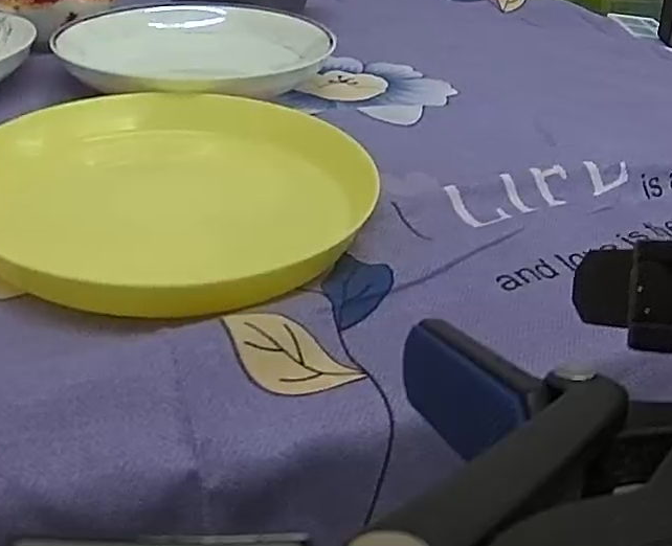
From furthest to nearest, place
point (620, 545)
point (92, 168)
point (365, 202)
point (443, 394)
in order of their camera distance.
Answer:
point (92, 168), point (365, 202), point (443, 394), point (620, 545)

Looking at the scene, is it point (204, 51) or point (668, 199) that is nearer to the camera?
point (668, 199)

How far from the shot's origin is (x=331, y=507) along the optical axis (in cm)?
22.0

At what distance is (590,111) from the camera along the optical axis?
0.457 m

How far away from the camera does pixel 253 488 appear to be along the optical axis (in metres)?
0.208

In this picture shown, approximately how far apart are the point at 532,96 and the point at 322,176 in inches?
7.80

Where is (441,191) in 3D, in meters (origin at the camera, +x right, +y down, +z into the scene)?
(0.048, -0.035, 0.349)

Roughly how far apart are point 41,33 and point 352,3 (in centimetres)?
29.7

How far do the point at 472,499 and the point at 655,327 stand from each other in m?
0.083

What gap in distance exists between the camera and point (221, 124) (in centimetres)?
38.1

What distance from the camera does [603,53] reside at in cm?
57.9

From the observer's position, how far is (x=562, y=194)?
35.7 centimetres

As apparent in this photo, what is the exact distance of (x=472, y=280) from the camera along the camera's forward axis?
0.293 m

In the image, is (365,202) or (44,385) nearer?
(44,385)

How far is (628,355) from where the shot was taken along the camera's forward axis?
26.0 cm

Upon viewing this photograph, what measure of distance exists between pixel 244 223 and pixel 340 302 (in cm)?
6.9

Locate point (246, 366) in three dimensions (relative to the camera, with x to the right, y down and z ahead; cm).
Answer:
(-2.6, 2.8, 23.3)

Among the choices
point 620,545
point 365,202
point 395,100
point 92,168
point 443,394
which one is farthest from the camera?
point 395,100

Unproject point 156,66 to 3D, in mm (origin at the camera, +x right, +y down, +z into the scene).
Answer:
(-112, -130, 473)

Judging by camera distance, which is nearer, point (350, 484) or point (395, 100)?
point (350, 484)

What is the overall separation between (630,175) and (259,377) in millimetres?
233

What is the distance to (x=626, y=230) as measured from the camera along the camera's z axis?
33.4 centimetres

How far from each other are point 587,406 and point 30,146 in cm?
30.9
